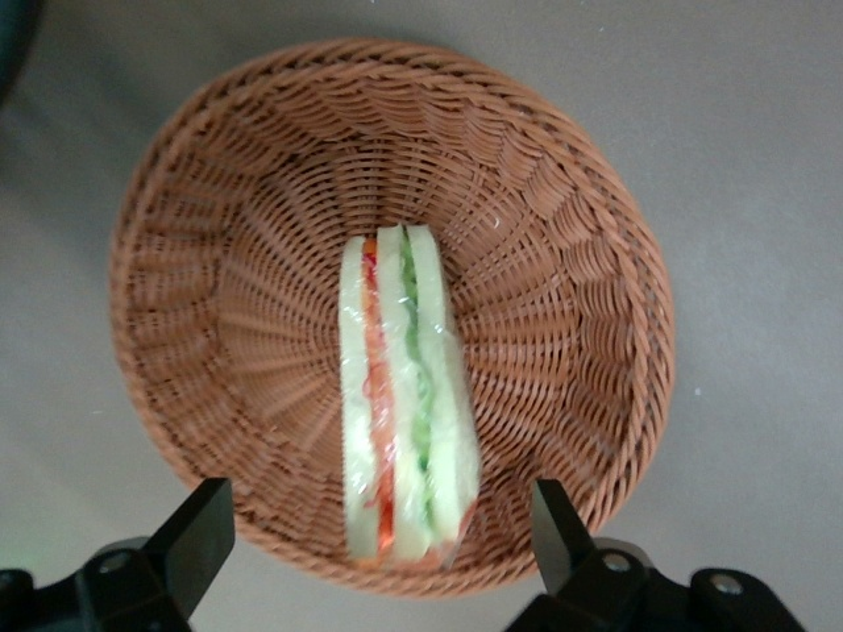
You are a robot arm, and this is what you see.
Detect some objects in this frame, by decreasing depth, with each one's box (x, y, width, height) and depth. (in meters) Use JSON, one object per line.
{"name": "brown wicker basket", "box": [111, 40, 562, 556], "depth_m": 0.294}
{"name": "wrapped sandwich", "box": [339, 226, 140, 340], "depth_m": 0.205}

